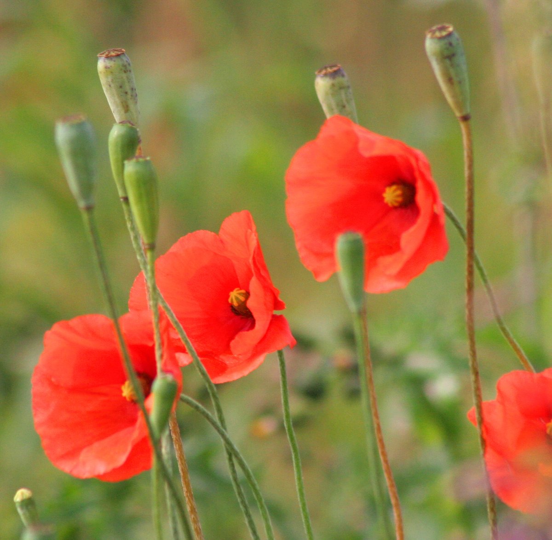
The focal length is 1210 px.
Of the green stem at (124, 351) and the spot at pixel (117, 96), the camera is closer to the green stem at (124, 351).
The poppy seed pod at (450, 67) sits 13.3 in from the camera.
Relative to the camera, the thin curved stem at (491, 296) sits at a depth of 13.6 in.
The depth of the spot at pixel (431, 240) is 14.0 in.
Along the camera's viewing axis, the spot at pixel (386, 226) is 15.6 in out.
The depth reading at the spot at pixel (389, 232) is 15.5 in.
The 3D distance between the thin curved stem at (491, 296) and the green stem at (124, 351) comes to 4.2 in.
